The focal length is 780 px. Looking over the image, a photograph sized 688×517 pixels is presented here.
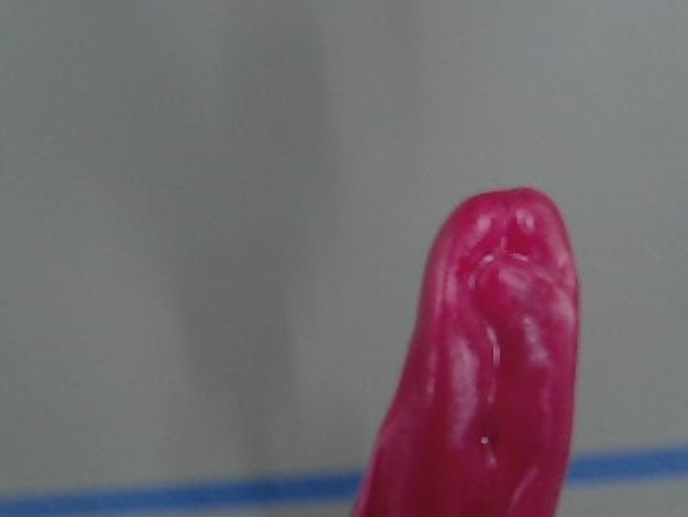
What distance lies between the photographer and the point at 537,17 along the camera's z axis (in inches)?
9.81

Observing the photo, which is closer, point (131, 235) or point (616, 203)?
point (616, 203)

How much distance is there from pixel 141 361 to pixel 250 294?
1.77 inches

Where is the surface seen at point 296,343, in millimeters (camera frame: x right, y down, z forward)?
(-16, 29, 267)

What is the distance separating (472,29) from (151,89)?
111 millimetres

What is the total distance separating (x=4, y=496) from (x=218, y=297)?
0.343ft

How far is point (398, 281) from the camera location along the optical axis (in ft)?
0.858

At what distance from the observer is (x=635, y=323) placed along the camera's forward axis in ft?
0.828

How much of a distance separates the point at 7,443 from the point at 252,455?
8.8 centimetres

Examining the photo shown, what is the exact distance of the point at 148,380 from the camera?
0.274 m

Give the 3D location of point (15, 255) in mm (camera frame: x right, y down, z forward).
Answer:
(-115, -1, 277)

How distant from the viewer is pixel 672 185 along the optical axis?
0.248 meters

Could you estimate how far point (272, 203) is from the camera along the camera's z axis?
0.265 metres

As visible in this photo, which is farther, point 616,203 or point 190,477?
point 190,477

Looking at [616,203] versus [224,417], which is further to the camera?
[224,417]

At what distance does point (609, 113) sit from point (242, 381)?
152 mm

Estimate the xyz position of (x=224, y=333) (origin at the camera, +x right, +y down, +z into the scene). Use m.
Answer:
(-0.041, 0.025, 0.270)

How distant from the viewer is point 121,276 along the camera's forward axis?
0.273 m

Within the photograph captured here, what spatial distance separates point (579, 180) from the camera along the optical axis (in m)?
0.251

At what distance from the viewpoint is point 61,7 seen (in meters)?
0.269

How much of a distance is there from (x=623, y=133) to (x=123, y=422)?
0.640 ft
